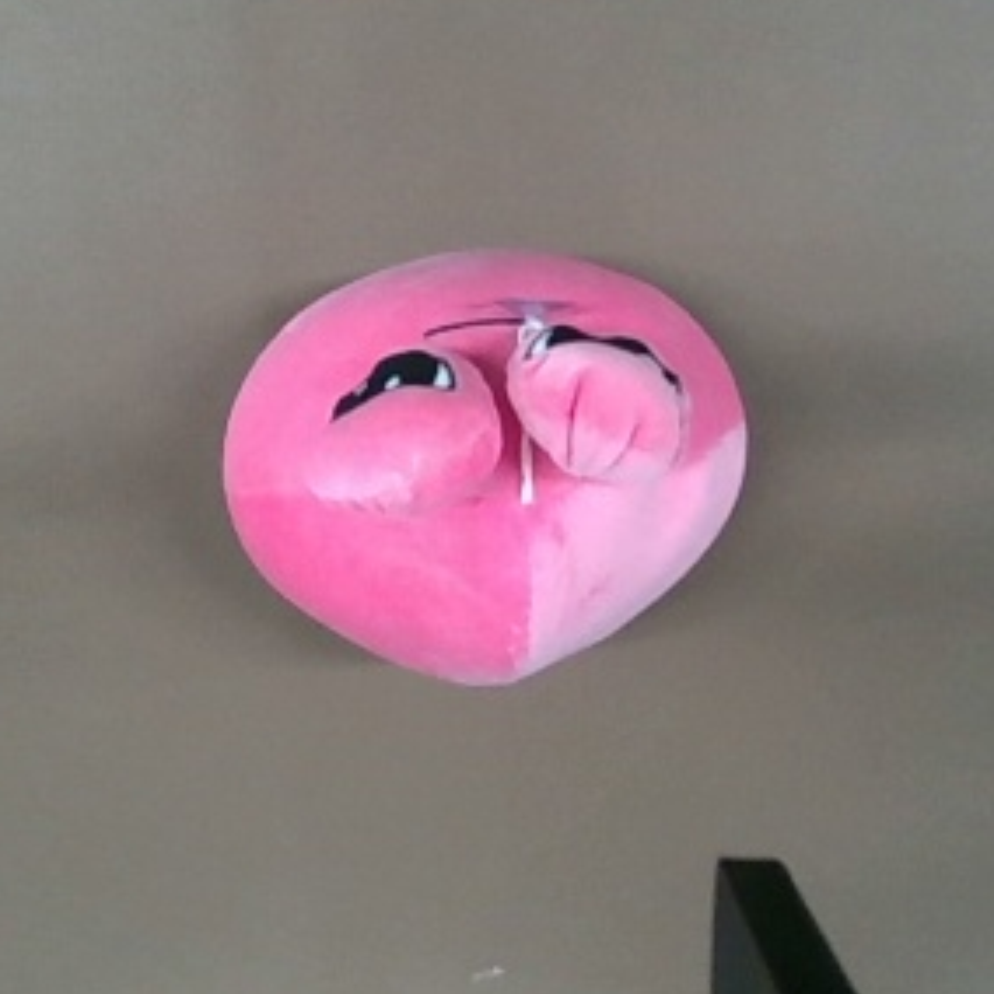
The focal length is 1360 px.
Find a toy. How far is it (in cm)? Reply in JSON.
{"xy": [484, 449], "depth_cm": 38.6}
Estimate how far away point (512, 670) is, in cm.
45.0
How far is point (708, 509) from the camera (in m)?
0.468
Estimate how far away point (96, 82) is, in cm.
53.9
